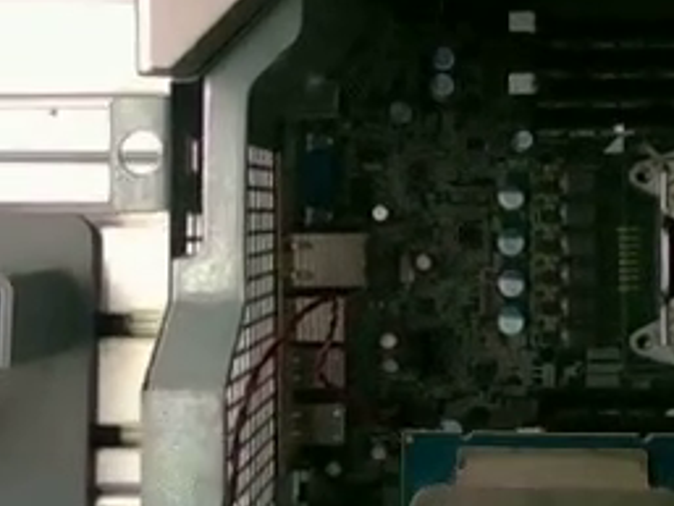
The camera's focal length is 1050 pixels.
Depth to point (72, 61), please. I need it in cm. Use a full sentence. The camera sees point (72, 61) at a depth of 39.0 cm.
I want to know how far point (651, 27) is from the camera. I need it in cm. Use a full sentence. The camera sees point (651, 27) at a depth of 33.6 cm.
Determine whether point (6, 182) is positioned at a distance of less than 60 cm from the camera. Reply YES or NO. YES.
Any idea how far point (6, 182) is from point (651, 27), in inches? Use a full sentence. The actual distance between point (6, 182) and point (651, 27) is close to 9.3 in.
